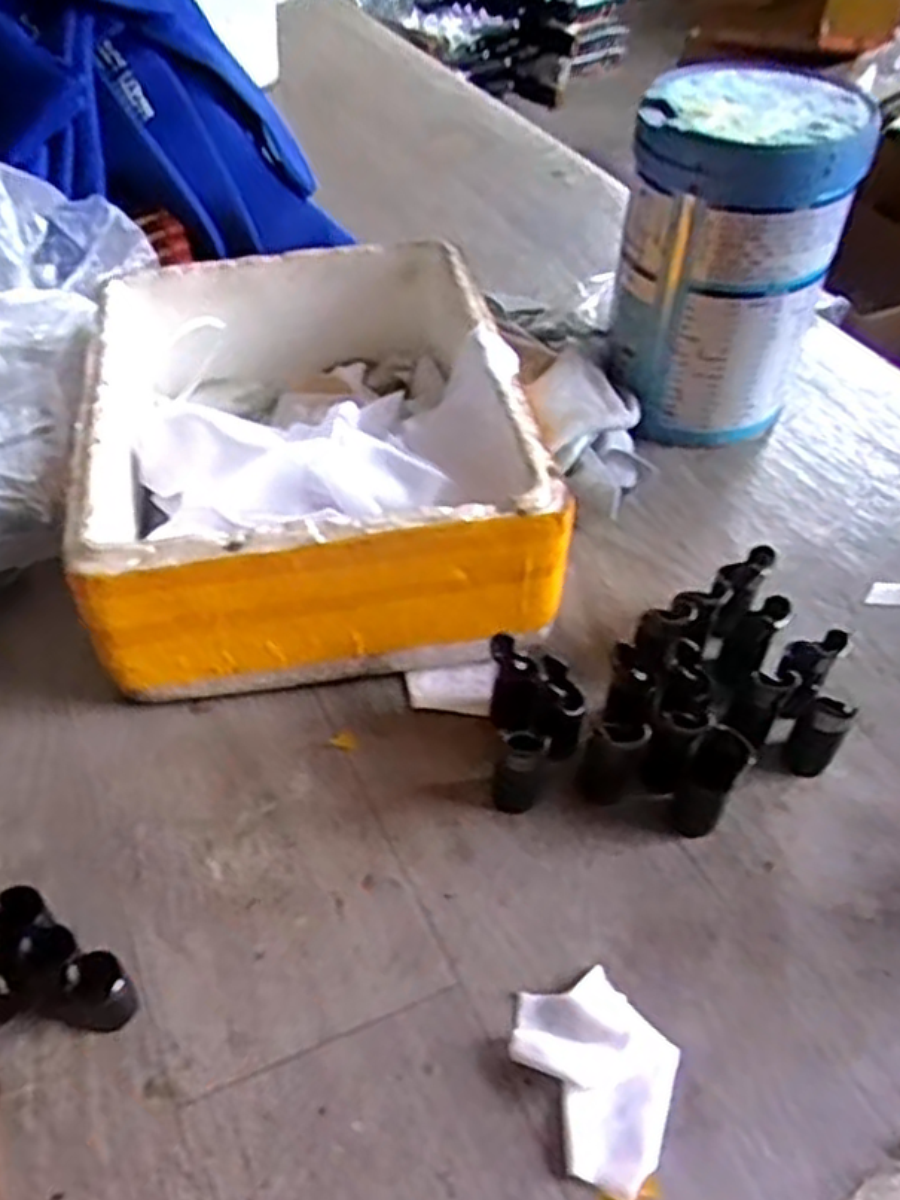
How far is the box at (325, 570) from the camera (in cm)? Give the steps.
Edges: (67, 496), (574, 499)
True size ≈ 29.1 cm
Apparent size = √((574 - 67)² + (499 - 496)²) = 507 px
Focal length ≈ 950 px
Distance from the camera = focal length · true size / apparent size = 950 · 29.1 / 507 = 54.5 cm
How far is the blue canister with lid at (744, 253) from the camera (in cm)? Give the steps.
Edges: (764, 66), (713, 447)
True size ≈ 24.2 cm
Apparent size = √((764 - 713)² + (447 - 66)²) = 384 px
Distance from the camera = focal length · true size / apparent size = 950 · 24.2 / 384 = 59.9 cm
